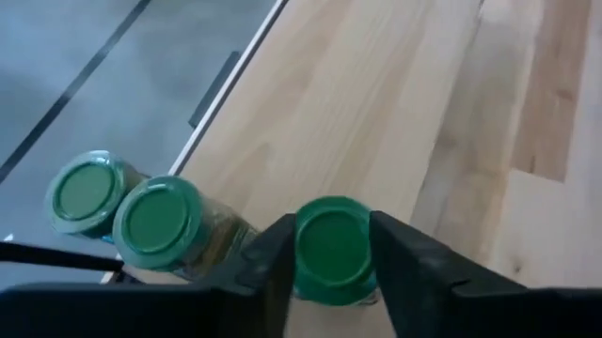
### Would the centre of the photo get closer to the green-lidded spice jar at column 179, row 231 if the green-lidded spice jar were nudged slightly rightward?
yes

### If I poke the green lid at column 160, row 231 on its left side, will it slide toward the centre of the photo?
yes

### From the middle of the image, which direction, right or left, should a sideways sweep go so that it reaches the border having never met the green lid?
right

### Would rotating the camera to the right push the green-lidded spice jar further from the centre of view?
yes

